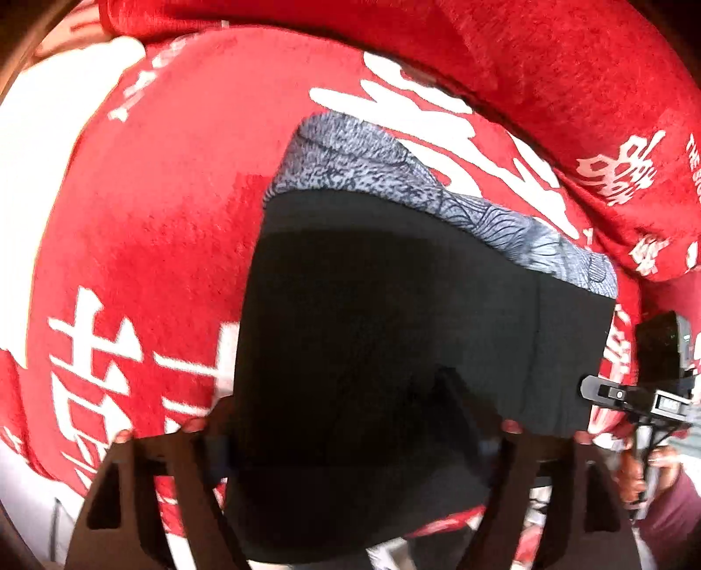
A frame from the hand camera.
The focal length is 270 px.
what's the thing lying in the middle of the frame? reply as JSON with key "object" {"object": "black cloth item with a grey patterned band"}
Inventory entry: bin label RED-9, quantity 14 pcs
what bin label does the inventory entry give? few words RED-9
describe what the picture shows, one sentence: A wrist or gripper camera looks down at a black piece of cloth with a grey patterned band, lying on red fabric with white characters, with gripper jaws at the bottom and a hand near another device on the right.
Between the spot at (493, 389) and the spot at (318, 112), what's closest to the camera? The spot at (493, 389).
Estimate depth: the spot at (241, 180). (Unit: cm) ~14.1 cm.
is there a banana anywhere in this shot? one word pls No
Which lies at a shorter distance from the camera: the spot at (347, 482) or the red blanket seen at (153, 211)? The spot at (347, 482).
